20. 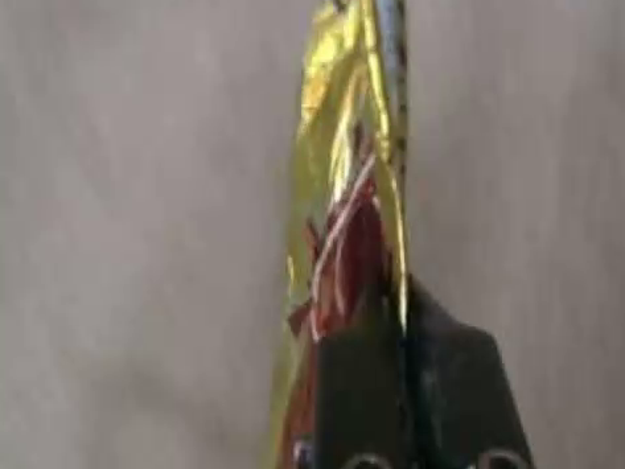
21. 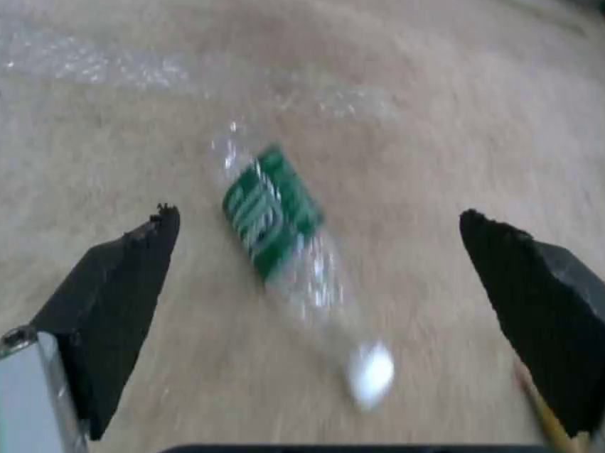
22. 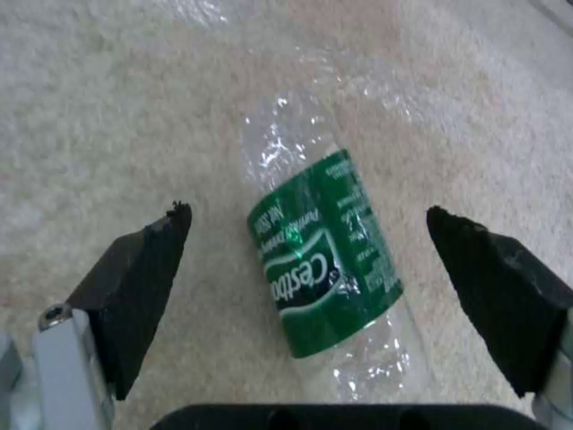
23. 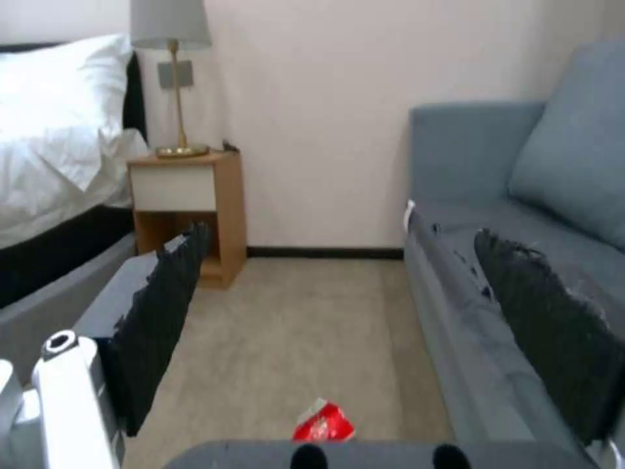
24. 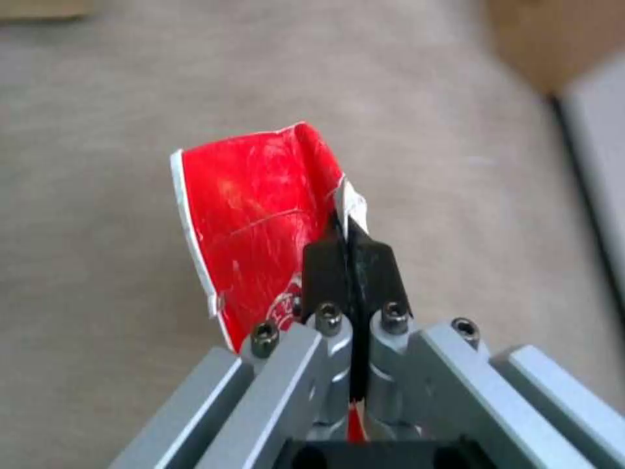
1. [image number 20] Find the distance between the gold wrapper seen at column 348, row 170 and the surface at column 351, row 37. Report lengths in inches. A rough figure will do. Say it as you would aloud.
one inch
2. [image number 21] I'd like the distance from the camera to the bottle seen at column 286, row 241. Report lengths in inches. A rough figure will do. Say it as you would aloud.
nine inches
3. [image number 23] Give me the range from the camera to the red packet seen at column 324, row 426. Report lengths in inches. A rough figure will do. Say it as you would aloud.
twenty-nine inches
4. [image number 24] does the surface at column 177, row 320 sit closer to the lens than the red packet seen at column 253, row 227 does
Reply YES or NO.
NO
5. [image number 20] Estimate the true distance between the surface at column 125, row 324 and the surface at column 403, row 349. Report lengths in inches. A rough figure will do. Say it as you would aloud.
six inches
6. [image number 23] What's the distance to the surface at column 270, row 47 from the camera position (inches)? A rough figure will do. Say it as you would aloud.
fifty-nine inches
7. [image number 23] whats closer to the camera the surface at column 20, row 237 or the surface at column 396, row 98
the surface at column 20, row 237
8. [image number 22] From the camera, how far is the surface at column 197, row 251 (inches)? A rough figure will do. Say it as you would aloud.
six inches
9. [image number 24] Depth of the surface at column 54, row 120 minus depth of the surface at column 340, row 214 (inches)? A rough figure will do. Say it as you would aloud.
three inches
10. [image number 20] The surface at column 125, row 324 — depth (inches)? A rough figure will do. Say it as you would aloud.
ten inches
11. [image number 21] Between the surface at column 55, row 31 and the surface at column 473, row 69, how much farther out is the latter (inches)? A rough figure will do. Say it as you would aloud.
ten inches
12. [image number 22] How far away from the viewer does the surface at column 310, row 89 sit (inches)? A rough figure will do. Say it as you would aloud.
nine inches
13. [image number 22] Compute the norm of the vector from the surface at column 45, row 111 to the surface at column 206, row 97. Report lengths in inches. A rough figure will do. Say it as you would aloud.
three inches
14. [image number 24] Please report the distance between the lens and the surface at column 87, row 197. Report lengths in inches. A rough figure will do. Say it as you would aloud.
eight inches
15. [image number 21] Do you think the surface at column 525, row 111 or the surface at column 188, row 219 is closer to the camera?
the surface at column 188, row 219
